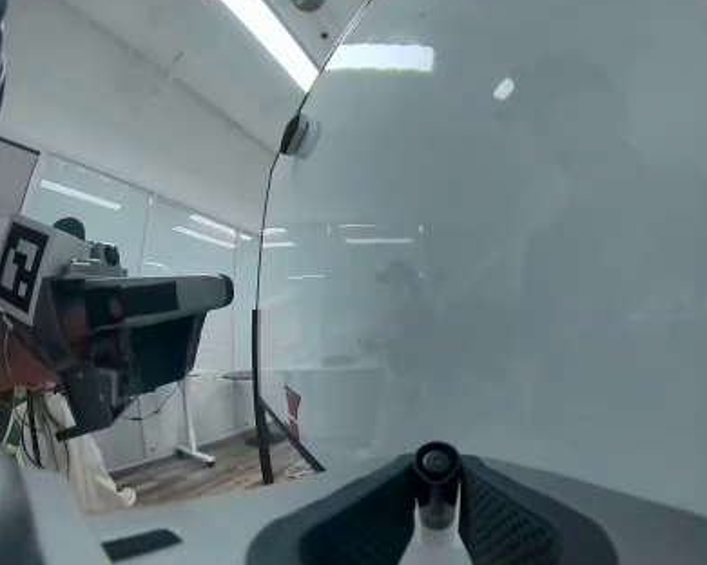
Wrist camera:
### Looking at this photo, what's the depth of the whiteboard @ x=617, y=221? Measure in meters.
Roughly 0.086m.

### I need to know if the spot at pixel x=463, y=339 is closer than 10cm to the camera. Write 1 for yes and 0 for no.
0

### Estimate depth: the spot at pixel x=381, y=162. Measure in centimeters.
I'd say 29.8cm.

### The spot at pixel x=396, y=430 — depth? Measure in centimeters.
It's roughly 22.1cm from the lens.

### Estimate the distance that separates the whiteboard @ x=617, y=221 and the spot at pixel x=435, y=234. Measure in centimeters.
I get 12.8cm.

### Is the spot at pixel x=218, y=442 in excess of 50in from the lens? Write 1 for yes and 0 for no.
1

